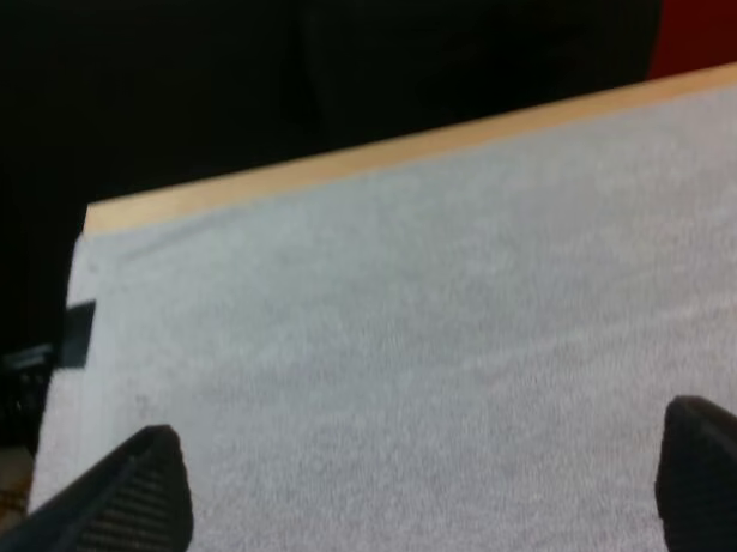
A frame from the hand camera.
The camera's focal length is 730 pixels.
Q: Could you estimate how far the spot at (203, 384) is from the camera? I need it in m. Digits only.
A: 0.521
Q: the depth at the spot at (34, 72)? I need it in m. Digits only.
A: 0.930
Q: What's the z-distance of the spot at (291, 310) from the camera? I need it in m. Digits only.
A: 0.559
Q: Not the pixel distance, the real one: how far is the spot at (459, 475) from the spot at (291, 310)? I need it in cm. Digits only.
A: 19.7
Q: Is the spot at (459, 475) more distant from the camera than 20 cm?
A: yep
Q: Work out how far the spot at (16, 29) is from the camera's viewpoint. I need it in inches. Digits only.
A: 35.1
